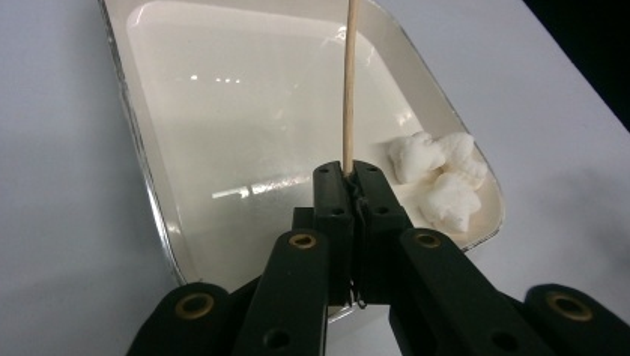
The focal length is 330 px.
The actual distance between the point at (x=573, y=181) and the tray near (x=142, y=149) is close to 11.1 inches.
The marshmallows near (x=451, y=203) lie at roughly 5.5 inches from the camera.
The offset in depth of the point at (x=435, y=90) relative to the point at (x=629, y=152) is -5.8 inches.
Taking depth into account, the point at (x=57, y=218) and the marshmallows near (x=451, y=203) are 5.4 inches apart.
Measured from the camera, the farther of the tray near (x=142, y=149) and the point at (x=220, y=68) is the point at (x=220, y=68).
